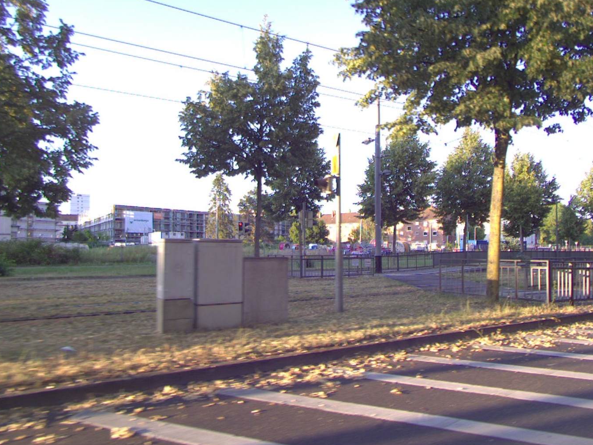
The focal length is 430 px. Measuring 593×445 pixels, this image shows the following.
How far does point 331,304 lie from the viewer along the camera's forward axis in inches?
371

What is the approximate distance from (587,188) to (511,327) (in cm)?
3326

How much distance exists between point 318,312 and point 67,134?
10991 millimetres

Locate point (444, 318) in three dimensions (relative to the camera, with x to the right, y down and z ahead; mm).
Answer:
(2428, 1515, 7185)

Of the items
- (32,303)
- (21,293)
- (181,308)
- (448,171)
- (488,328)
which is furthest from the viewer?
(448,171)

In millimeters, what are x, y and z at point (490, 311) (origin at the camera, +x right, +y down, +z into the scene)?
(3548, 1569, 8056)

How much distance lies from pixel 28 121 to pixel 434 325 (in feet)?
45.3

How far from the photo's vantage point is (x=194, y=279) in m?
6.55

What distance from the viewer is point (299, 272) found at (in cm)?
1745

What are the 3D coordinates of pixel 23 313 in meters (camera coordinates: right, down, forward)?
(-4.97, 1.59, 7.66)

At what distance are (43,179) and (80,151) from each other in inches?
434

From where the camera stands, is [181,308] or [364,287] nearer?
[181,308]

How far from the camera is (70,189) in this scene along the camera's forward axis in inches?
977

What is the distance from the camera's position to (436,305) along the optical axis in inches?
354

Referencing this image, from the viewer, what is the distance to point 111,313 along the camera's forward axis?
25.6ft

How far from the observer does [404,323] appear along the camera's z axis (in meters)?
6.67

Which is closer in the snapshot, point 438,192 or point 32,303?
point 32,303

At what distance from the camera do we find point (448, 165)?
4469 centimetres

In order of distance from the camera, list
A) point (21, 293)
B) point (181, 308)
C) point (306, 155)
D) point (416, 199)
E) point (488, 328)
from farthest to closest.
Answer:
point (416, 199), point (306, 155), point (21, 293), point (488, 328), point (181, 308)

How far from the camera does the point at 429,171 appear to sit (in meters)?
35.6

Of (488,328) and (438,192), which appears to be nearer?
(488,328)

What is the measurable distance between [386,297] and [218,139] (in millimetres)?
10349

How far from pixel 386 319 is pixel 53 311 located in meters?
6.08
